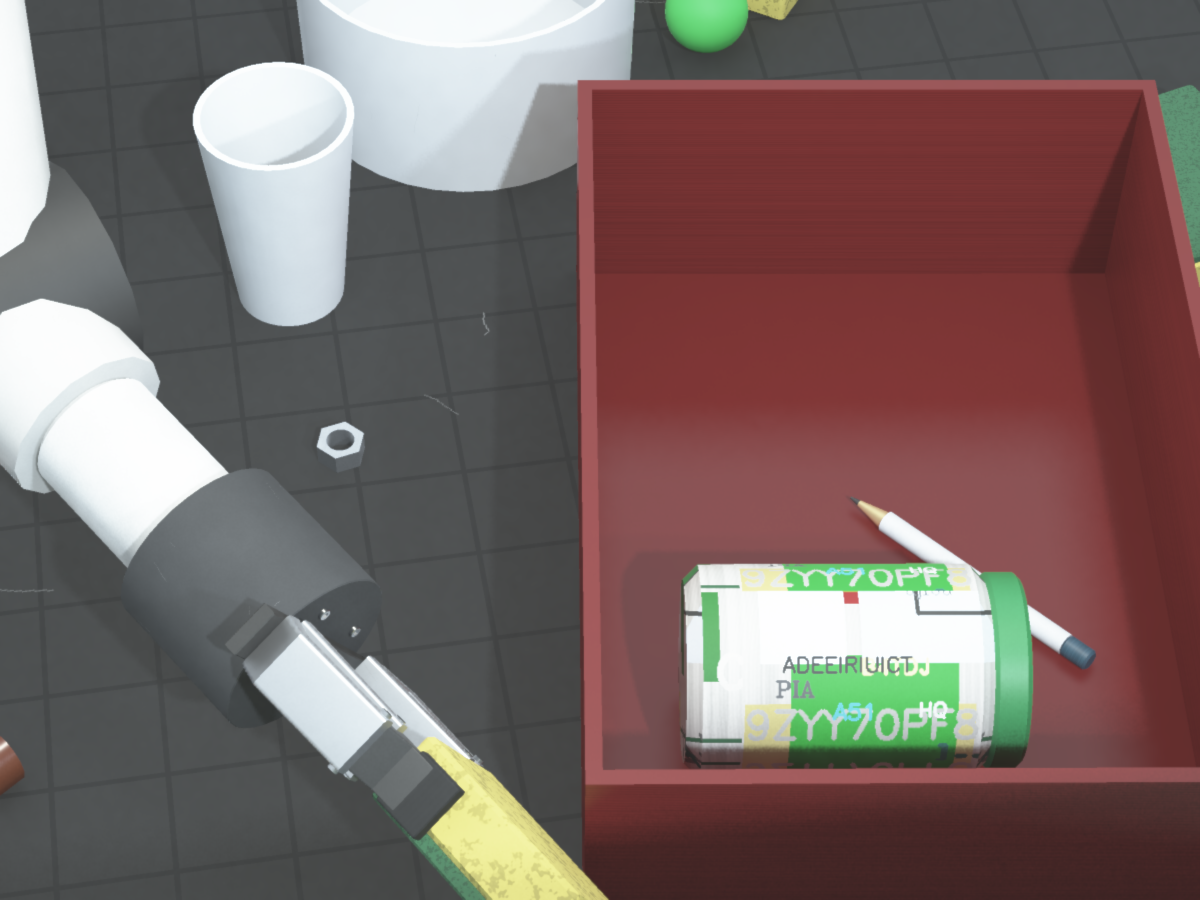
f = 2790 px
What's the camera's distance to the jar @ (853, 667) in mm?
Its depth is about 1086 millimetres.
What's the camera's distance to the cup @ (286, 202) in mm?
Its depth is about 1244 millimetres.
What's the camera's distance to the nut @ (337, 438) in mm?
Its depth is about 1263 millimetres.
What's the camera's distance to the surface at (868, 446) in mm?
Its depth is about 1265 millimetres.
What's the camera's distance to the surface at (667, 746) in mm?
Its depth is about 1155 millimetres.
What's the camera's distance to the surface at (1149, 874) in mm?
Its depth is about 1051 millimetres.
